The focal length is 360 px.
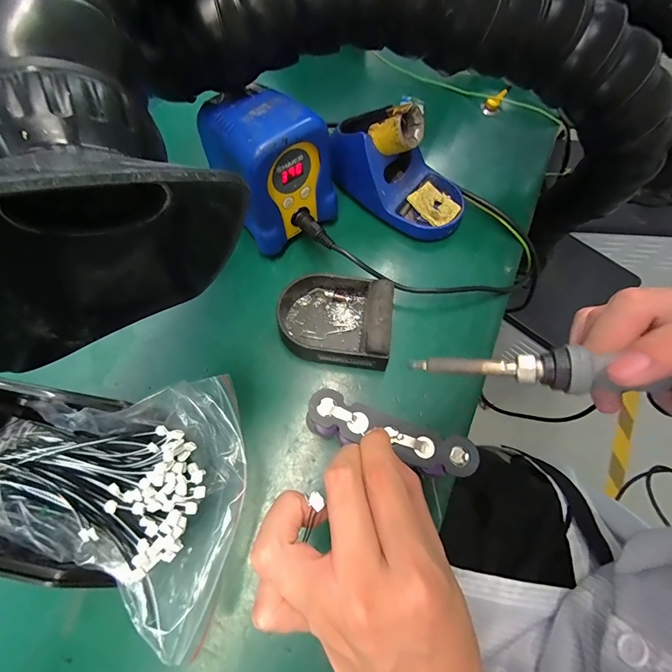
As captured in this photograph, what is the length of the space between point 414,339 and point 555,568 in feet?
0.932

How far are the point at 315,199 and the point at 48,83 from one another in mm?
226

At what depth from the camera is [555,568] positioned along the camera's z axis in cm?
36.6

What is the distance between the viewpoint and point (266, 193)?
0.293 m

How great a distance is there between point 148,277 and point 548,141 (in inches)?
19.29

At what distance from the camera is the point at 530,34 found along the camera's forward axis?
28.7cm

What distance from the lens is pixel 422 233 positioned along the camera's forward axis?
0.362 metres

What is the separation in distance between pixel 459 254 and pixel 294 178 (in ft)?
0.610

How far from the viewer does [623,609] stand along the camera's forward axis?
261 millimetres

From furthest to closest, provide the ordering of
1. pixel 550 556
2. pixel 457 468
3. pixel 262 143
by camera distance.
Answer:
pixel 550 556
pixel 262 143
pixel 457 468

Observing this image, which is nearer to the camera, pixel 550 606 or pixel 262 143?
pixel 262 143

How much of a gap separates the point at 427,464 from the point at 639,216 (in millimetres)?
893

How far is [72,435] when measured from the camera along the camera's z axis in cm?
26.0

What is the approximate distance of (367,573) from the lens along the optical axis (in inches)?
5.67

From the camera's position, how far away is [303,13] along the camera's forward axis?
0.817ft

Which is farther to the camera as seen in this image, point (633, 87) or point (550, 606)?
point (550, 606)

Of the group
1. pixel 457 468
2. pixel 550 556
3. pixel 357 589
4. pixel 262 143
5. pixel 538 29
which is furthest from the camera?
pixel 550 556

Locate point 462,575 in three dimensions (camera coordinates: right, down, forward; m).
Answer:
(0.127, 0.240, 0.356)

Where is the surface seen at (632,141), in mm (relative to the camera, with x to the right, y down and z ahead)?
(289, -190, 347)

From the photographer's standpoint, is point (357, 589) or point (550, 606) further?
point (550, 606)

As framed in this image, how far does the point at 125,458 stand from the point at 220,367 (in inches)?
3.93

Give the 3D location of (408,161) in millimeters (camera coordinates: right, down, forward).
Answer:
(76, -183, 374)

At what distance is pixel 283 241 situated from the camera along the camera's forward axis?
0.344 meters
